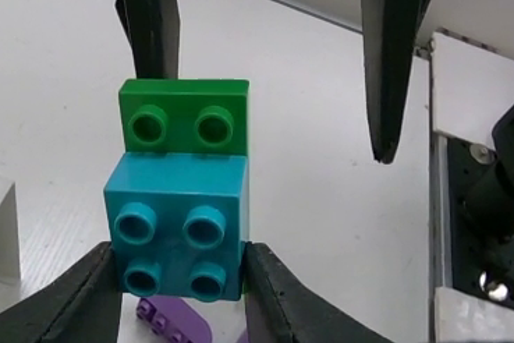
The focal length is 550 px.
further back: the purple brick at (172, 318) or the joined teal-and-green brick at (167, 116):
the purple brick
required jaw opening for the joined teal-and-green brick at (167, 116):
0.7 inches
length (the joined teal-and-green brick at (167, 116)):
1.2 inches
